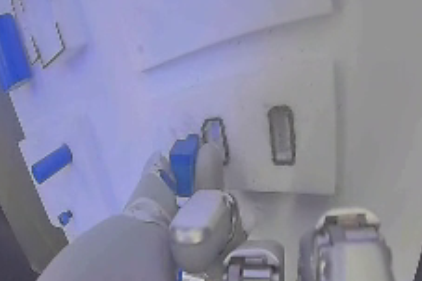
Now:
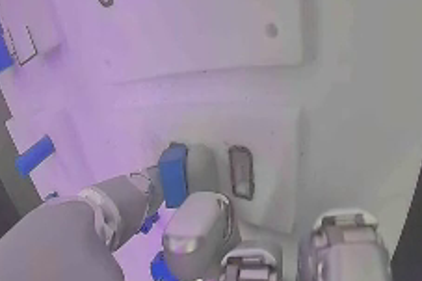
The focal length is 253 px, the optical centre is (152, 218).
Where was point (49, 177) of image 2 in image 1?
[62, 190]
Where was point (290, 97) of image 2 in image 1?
[323, 52]
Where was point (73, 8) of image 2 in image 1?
[103, 2]
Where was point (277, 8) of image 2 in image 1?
out of view
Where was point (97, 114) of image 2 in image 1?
[122, 110]
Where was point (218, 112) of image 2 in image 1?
[255, 77]
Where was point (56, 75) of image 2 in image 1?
[79, 77]
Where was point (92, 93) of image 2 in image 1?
[117, 89]
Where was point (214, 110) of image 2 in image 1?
[251, 76]
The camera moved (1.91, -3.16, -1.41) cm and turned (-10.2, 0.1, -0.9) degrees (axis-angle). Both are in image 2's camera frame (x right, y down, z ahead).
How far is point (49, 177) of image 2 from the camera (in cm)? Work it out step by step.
Same point in image 1: (62, 190)
Lens distortion: too large to triangulate
Estimated depth ≈ 27.7 cm
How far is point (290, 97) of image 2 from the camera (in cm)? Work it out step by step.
Same point in image 1: (323, 52)
Lens distortion: too large to triangulate
Estimated depth ≈ 8.8 cm
